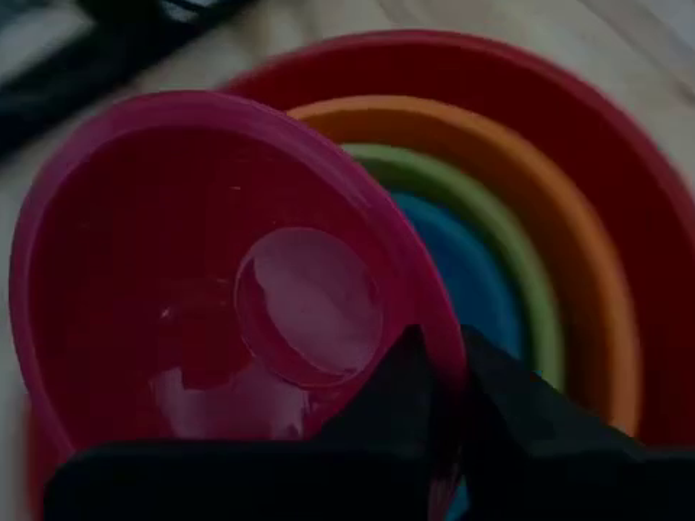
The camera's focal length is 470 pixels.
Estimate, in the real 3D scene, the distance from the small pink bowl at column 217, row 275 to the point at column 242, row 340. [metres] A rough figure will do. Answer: 0.02 m
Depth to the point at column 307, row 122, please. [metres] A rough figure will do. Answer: 0.22 m
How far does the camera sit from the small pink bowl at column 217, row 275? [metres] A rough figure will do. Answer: 0.13 m
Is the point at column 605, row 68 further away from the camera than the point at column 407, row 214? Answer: yes
